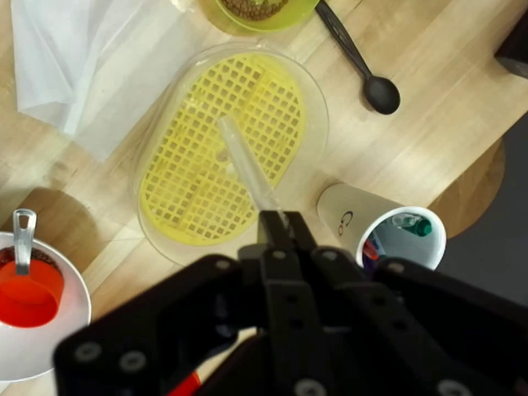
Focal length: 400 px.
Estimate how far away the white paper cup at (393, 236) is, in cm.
41.5
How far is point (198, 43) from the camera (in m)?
0.429
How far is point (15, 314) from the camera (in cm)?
44.5
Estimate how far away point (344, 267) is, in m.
0.122
